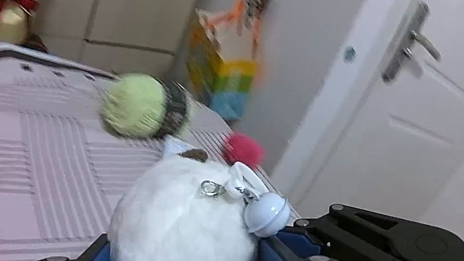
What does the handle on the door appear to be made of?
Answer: Metal
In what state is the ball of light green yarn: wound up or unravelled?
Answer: The light green yarn is wound up.
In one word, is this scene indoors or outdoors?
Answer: Indoors
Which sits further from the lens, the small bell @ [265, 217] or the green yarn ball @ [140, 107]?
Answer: green yarn ball
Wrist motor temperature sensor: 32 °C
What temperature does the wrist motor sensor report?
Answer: The wrist motor sensor reports a temperature of 32 °C.
